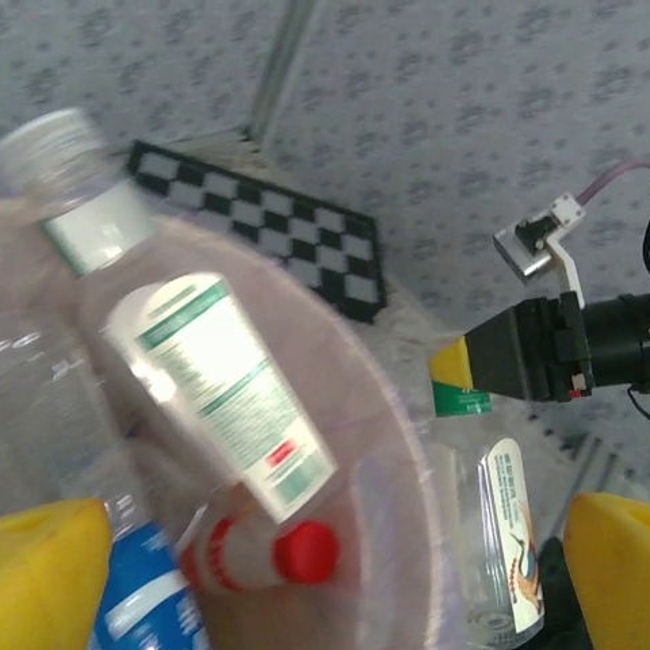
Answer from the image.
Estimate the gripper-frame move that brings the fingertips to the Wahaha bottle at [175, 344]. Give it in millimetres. left 64 mm, then down 28 mm, then forward 121 mm
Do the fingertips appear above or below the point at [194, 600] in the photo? above
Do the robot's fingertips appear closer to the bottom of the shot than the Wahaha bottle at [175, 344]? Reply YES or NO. YES
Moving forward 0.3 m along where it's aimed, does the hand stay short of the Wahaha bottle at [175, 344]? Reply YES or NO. NO
